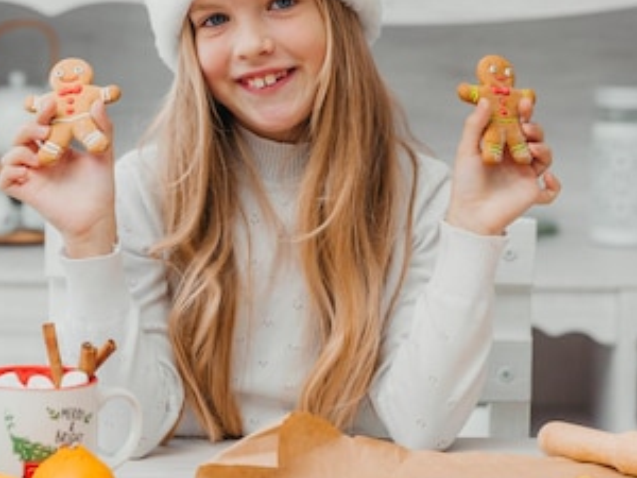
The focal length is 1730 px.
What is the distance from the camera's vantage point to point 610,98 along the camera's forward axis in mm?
3171

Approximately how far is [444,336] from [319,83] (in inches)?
12.1

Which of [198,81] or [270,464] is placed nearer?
[270,464]

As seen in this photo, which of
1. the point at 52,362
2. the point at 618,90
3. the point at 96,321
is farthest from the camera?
the point at 618,90

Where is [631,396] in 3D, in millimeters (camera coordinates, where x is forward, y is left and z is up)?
(2935, -525, -263)

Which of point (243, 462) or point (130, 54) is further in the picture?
point (130, 54)

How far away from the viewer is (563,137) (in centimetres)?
336

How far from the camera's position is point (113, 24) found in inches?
130

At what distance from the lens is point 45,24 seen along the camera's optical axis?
3254 mm

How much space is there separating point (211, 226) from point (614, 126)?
1.48 metres

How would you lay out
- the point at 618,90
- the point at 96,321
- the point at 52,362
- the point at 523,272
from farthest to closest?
the point at 618,90 → the point at 523,272 → the point at 96,321 → the point at 52,362

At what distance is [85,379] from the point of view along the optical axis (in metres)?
1.34

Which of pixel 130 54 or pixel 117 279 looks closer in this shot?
pixel 117 279

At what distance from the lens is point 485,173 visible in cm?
168

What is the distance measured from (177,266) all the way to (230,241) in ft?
0.22

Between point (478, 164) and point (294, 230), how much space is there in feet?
0.95

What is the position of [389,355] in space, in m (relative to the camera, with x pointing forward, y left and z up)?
(1.82, -0.07, -0.12)

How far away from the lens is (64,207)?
1630 millimetres

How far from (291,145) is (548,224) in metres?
1.41

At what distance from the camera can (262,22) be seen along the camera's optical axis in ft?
6.06

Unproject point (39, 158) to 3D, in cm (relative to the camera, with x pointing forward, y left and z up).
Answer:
(159, 26, 7)

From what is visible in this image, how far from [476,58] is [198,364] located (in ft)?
5.49

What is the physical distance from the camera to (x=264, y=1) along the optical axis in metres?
1.87
